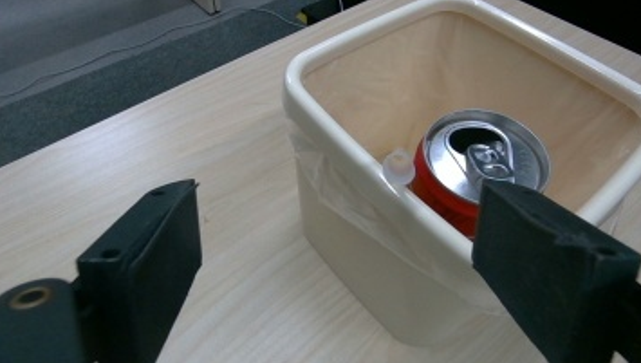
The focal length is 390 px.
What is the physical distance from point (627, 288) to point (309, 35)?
0.474m

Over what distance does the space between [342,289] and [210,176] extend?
15.5 cm

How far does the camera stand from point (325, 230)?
0.267 metres

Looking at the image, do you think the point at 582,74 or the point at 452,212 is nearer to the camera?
the point at 452,212

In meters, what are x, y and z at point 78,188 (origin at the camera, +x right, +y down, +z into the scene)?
(-0.214, 0.006, 0.338)

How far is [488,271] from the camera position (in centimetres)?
9.4

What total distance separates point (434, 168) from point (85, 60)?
1.646 m

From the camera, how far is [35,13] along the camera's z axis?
161.6 centimetres

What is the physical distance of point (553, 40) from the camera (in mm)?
236

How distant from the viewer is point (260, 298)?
28.7 cm

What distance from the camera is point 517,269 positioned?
0.083 metres

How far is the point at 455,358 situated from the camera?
26.9cm

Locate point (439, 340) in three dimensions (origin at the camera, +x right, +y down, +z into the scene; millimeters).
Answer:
(79, 105, 262)

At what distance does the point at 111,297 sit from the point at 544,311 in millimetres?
78

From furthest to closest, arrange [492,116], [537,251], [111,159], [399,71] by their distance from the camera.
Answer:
[111,159]
[399,71]
[492,116]
[537,251]

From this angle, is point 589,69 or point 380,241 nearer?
point 380,241

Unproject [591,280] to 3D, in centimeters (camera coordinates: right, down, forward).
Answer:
(4.4, 1.6, 6.5)

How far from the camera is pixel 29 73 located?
138.8 centimetres

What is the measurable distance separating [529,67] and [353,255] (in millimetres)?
164

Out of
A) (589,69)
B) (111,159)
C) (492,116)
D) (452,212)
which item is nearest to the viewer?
(452,212)

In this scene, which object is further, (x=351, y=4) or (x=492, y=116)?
(x=351, y=4)

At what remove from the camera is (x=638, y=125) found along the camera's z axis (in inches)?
8.33

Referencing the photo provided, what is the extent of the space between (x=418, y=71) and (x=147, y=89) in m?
1.297
